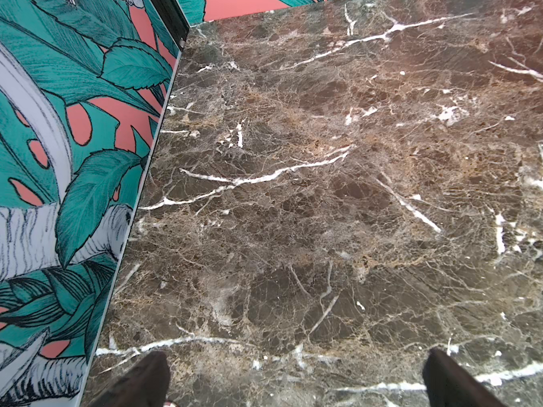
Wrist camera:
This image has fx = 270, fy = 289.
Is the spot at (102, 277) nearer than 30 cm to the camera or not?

No.

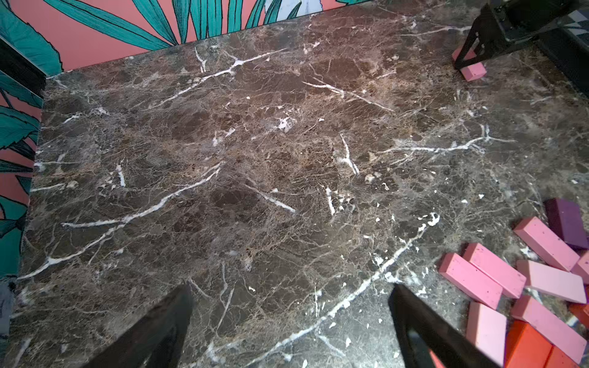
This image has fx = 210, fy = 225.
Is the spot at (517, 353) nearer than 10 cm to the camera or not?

No.

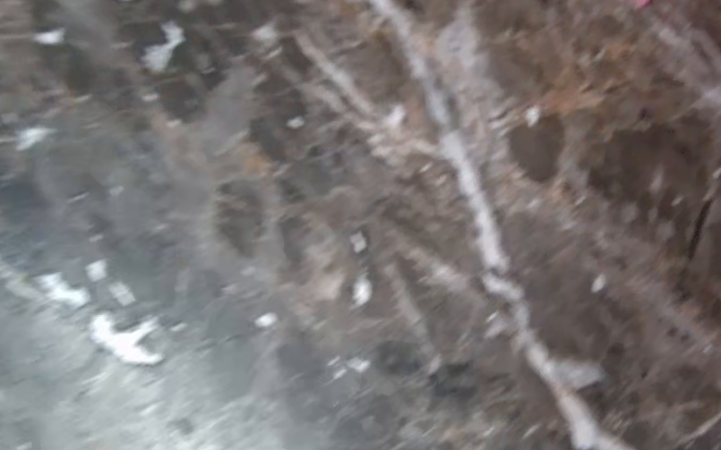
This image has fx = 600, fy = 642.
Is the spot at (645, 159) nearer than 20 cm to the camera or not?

Yes.

